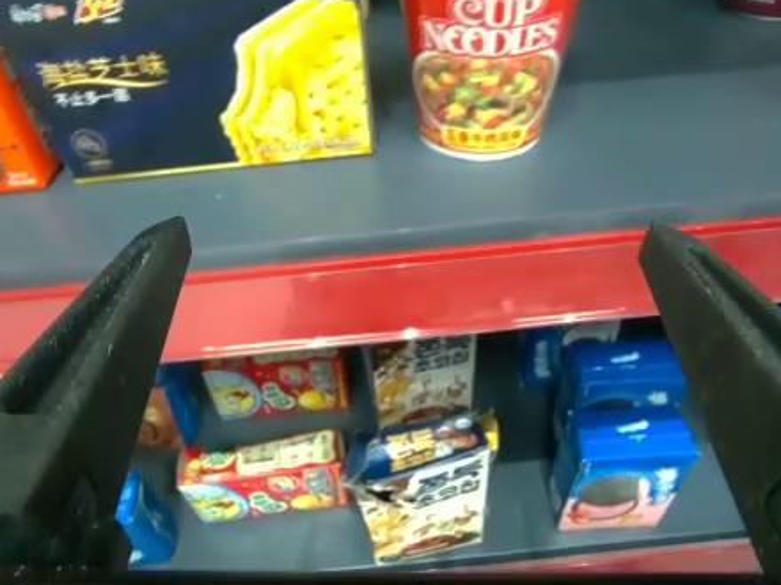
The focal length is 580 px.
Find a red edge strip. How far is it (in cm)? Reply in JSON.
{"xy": [421, 293], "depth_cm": 26.2}
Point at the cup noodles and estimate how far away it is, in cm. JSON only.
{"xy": [490, 45], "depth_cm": 25.0}
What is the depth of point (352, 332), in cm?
26.7
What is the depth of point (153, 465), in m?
0.63
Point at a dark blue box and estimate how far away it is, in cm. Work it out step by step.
Pixel: (185, 62)
Edges: (13, 71), (363, 38)
Size in pixels = sqrt((363 - 13)**2 + (71 - 38)**2) = 352 px
True size ~ 16.3 cm
Depth = focal length * true size / size in pixels = 580 * 16.3 / 352 = 26.9 cm
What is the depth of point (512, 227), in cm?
26.4
